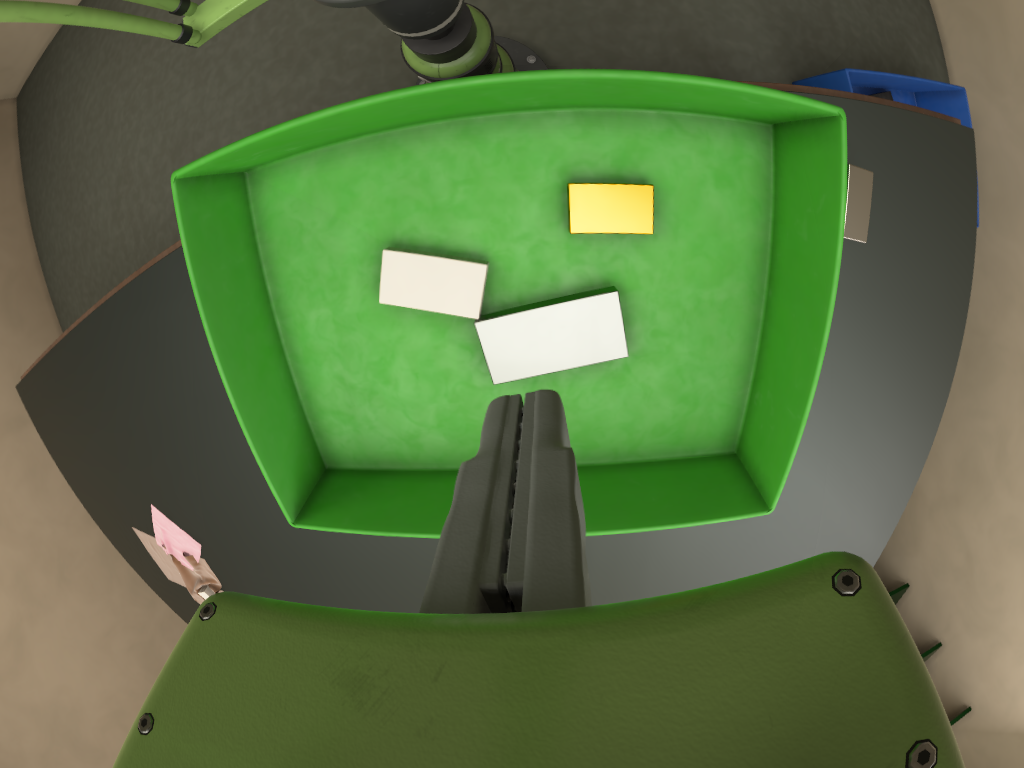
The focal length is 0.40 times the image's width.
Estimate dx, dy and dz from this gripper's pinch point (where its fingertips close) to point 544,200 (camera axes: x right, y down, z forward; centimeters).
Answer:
(3.1, -21.8, 29.5)

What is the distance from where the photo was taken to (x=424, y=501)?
0.572 meters

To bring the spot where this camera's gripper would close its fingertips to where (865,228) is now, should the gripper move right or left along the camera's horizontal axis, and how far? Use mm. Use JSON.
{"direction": "right", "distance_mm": 460}

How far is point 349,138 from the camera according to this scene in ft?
1.332

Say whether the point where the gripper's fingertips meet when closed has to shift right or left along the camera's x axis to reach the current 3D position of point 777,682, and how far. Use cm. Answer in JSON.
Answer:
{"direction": "right", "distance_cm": 1.9}

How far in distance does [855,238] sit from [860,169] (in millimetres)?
94

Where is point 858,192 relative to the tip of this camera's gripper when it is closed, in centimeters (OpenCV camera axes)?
(43.7, -24.9, 19.9)

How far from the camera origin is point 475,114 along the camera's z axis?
392 millimetres

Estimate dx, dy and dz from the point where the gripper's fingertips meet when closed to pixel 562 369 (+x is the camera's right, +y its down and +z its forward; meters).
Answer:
(0.057, -0.022, 0.370)

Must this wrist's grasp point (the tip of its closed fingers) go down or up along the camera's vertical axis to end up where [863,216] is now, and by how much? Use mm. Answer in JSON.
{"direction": "up", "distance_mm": 223}

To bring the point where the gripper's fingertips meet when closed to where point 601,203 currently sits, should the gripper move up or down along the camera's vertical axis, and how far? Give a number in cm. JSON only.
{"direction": "up", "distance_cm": 20.7}

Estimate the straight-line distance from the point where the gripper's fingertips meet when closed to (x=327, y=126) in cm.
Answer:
36.5

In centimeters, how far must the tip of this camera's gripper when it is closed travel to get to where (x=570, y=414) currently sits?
43.8

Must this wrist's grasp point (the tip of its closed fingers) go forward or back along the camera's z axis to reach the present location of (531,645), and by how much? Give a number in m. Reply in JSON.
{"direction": "back", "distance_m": 0.107}

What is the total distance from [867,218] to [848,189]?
0.053 meters

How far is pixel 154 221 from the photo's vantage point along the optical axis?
1170 millimetres

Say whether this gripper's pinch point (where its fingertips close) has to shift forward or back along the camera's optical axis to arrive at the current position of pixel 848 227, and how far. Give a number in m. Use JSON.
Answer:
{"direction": "forward", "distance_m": 0.223}

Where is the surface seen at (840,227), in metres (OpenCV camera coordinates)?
(0.333, -0.159, 0.296)

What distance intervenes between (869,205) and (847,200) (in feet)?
0.146

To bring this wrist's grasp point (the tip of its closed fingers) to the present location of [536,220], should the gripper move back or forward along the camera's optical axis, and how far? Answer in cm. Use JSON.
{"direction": "forward", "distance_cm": 30.7}
